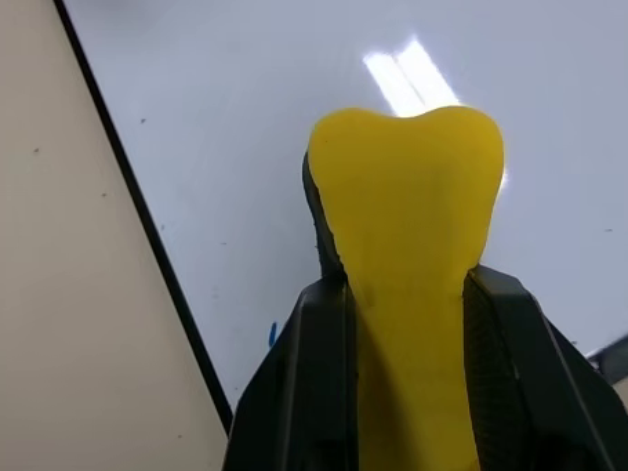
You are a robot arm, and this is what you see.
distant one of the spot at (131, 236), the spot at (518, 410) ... The spot at (131, 236).
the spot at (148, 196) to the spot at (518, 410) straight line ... 15.7cm.
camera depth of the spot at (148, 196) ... 19.3cm.
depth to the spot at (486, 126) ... 9.9cm.
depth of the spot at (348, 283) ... 9.4cm.
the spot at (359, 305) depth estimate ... 9.4cm.
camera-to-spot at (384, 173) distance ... 9.7cm.
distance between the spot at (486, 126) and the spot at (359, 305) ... 4.0cm.
